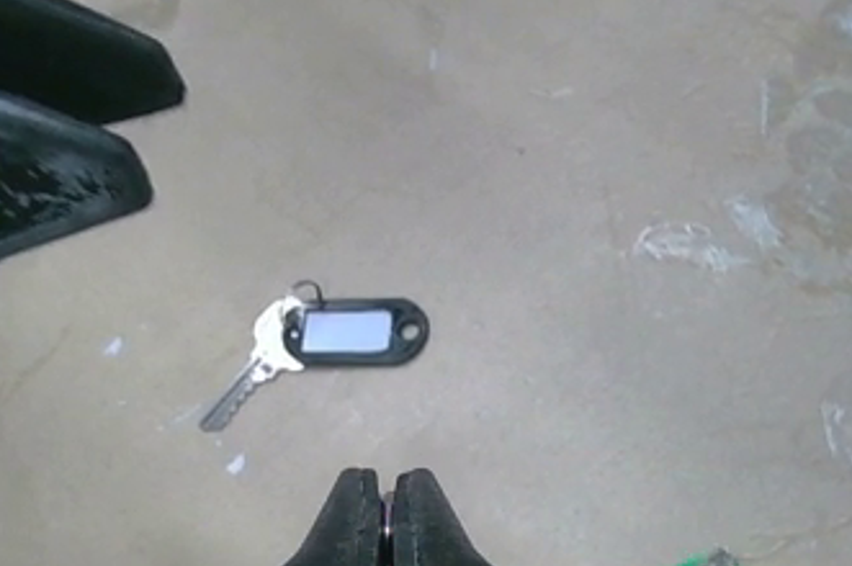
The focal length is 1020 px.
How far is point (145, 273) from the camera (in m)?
0.37
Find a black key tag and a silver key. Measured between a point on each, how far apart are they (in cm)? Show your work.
Black key tag: at (330, 330), depth ≈ 32.6 cm
Silver key: at (271, 361), depth ≈ 33.2 cm
Gap in the image plane ≈ 2.2 cm
Depth gap = 33.2 - 32.6 = 0.6 cm
Distance = sqrt(gap in the image plane^2 + depth gap^2) = sqrt(2.2^2 + 0.6^2) = 2.3 cm
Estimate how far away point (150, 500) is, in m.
0.33
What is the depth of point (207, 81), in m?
0.39
